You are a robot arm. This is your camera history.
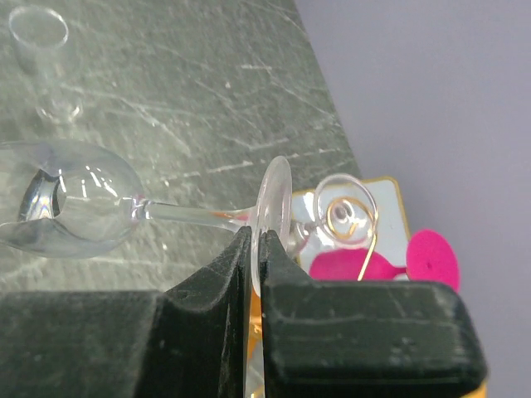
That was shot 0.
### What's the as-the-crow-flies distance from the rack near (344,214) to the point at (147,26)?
~586 mm

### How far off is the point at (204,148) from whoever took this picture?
~624 mm

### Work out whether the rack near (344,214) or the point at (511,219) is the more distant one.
the point at (511,219)

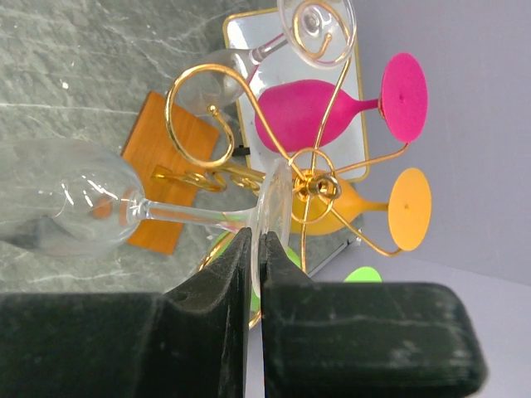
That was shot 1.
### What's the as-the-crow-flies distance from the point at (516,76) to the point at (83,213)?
~559 mm

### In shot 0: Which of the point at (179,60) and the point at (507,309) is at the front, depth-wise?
the point at (507,309)

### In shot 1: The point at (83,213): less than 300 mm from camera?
yep

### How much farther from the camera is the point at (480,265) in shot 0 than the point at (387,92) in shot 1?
311 mm

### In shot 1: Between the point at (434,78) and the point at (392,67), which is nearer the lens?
the point at (392,67)

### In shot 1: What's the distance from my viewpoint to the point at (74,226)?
~168 mm

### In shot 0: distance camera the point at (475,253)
~579 mm

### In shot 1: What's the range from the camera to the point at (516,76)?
~456 mm

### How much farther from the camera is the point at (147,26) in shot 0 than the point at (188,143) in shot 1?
150 mm

